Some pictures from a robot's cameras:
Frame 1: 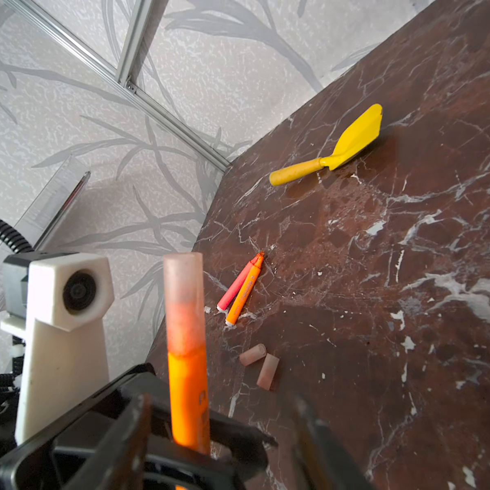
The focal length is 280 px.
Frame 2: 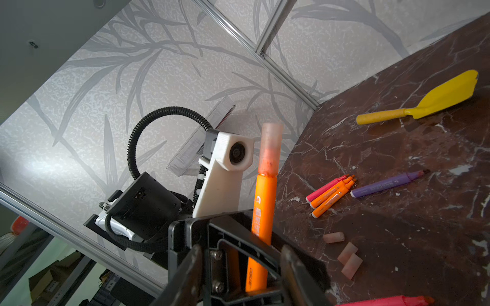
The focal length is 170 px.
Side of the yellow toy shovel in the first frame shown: right.
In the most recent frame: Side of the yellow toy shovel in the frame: right.
